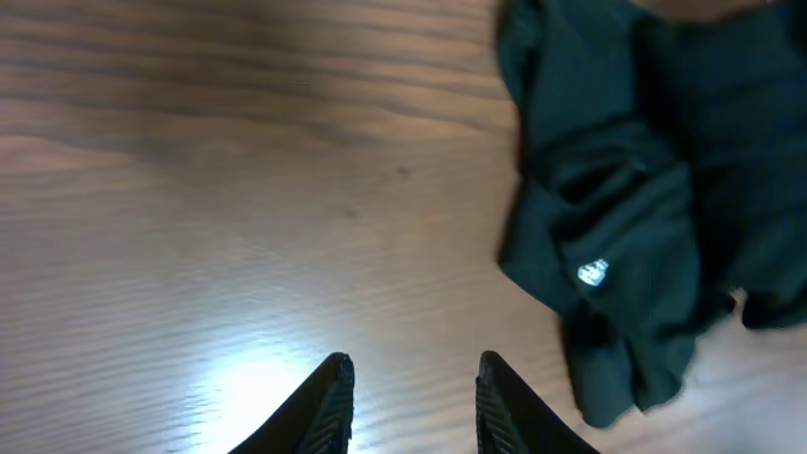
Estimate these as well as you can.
| required lateral move for the dark fabric near <653, 184> | Right |
| the dark fabric near <653, 184> distance along gripper axis | 16.9 centimetres |
